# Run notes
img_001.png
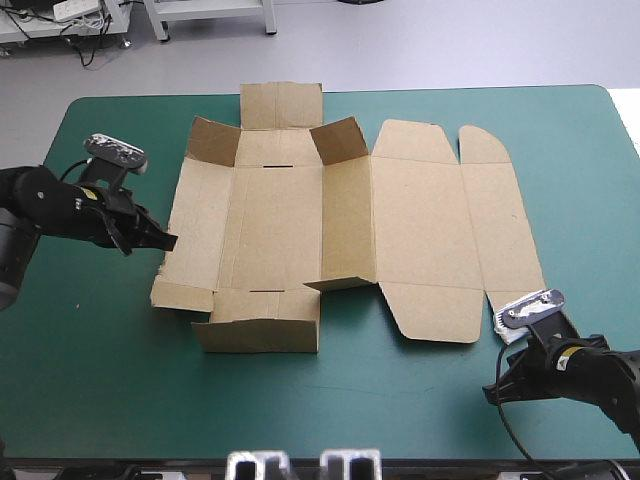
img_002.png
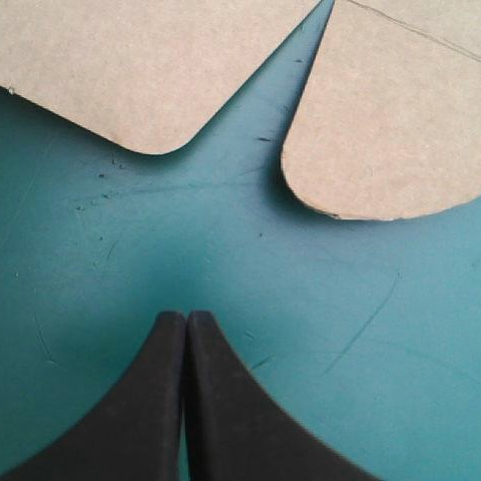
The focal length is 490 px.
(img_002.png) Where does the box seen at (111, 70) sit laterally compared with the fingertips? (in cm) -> 2.6 left
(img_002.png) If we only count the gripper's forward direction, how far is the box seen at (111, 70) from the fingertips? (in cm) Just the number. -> 8.4
